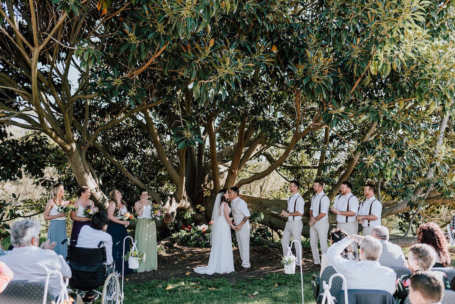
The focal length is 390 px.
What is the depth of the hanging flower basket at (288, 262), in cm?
515.6
